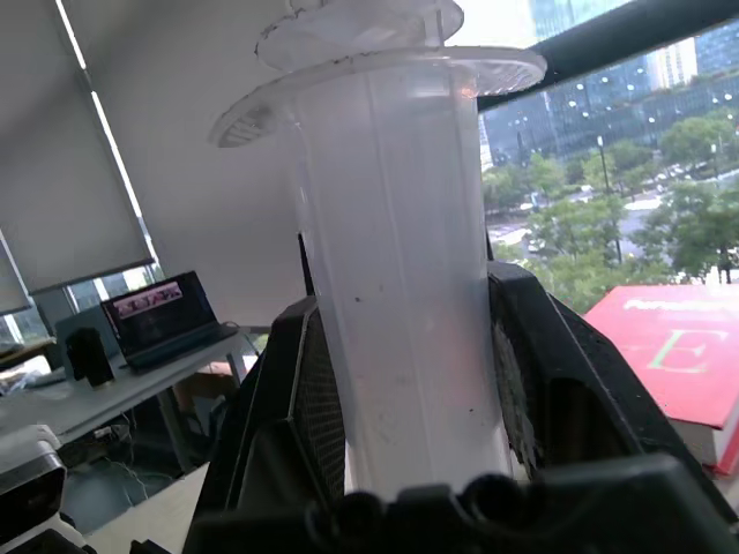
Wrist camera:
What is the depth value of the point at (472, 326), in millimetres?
83 millimetres
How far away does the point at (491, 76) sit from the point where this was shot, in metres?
0.078 metres
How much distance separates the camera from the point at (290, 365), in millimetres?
73 millimetres
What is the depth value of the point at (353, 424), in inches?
3.5 inches
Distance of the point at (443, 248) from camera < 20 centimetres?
yes
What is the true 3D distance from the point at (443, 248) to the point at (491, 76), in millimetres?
31 millimetres
